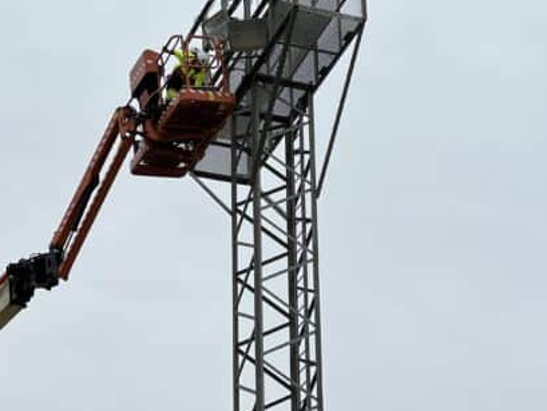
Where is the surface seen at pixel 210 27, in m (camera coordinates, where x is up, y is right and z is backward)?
(3.39, -1.20, -30.30)

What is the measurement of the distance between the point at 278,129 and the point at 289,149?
1.67 feet

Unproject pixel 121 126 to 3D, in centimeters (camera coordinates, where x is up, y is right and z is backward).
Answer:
(147, -284, -2966)

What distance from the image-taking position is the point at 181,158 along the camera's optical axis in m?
29.4

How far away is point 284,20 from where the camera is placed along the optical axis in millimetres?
27922

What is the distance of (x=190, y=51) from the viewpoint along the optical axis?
28342 mm

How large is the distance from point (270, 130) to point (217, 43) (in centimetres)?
190

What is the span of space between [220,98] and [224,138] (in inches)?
89.0

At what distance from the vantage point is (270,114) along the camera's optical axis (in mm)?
28280

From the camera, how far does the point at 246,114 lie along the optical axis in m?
29.2

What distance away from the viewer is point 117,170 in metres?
30.4

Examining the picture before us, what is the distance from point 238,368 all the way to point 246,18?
249 inches

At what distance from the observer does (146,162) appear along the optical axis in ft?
96.9

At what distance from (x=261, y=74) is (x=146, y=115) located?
7.77 feet

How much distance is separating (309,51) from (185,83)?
2.42 m

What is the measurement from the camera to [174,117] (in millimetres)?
28104

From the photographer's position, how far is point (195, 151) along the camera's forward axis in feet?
95.7

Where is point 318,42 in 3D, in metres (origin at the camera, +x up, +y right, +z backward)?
(2.96, 0.82, -28.86)
